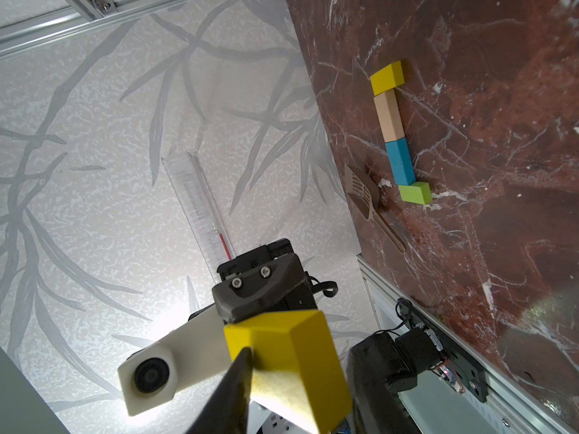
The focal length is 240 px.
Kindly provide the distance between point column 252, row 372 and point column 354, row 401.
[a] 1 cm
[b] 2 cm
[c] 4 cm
c
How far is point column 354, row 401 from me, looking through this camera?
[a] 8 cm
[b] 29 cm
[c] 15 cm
a
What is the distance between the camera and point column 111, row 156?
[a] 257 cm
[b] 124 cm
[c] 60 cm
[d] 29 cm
c
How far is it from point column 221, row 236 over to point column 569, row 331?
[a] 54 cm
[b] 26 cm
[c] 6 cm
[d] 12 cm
a
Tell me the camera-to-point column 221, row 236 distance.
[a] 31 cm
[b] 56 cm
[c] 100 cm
b
